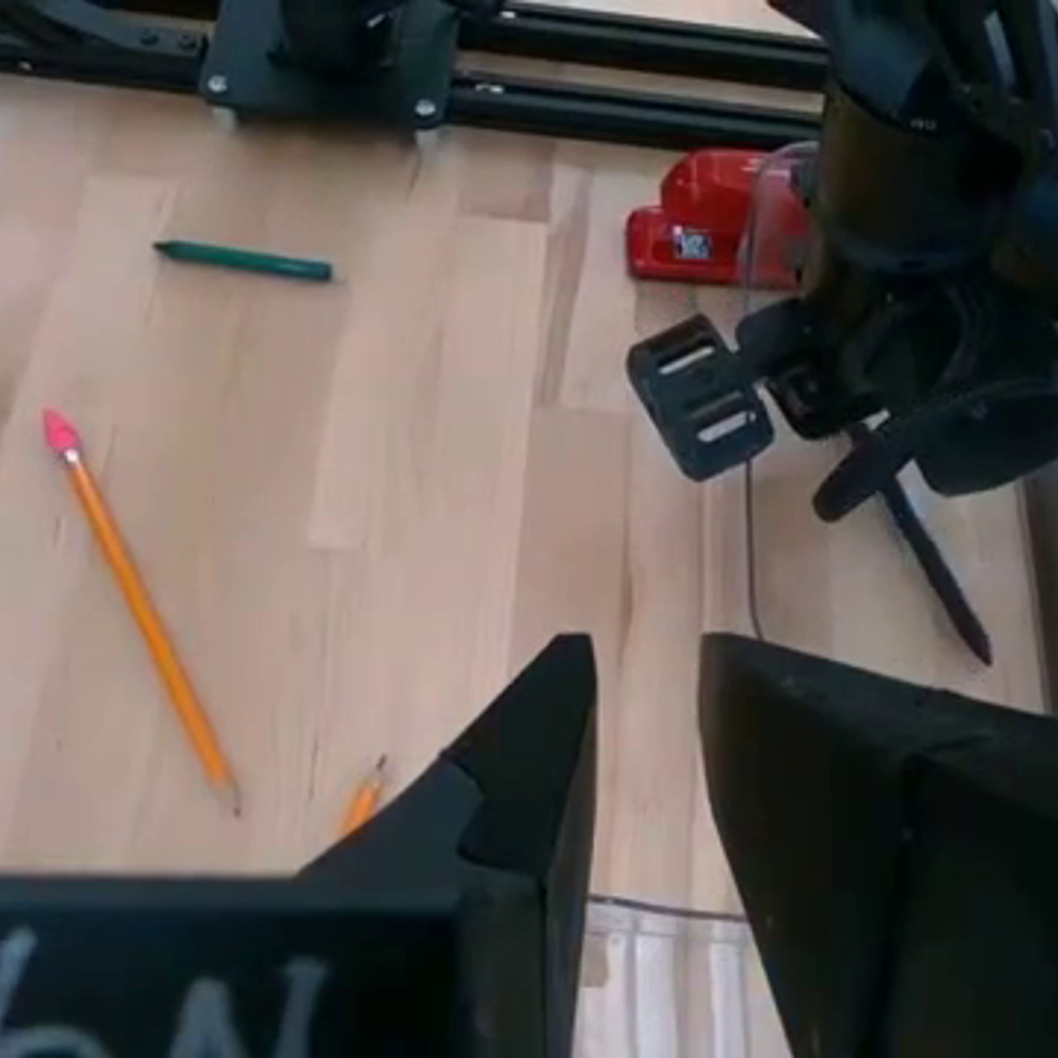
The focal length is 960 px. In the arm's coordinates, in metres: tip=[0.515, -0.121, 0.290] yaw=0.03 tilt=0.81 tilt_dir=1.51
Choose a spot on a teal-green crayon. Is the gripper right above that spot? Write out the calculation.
Teal-green crayon: pixel (183, 251)
Going straight down, the gripper lands at: (500, 894)
Error right in the picture ≈ -0.162 m
Error up in the picture ≈ 0.292 m
Picture right, in the arm's axes = (cos(yaw), sin(yaw)) = (cos(0.03), sin(0.03)) = (1.000, 0.030)
Picture up, in the arm's axes = (-sin(yaw), cos(yaw)) = (-0.030, 1.000)
Move = error right * picture right + error up * picture up = -0.162 * (1.000, 0.030) + 0.292 * (-0.030, 1.000) = (-0.171, 0.287) m
Goal = tip + move = (0.515, -0.121) + (-0.171, 0.287) = (0.344, 0.166) m
Length of the move = sqrt((-0.171)^2 + 0.287^2) = 0.334 m
Lined up (within 0.02 m)? 0.334 >= 0.02, so no
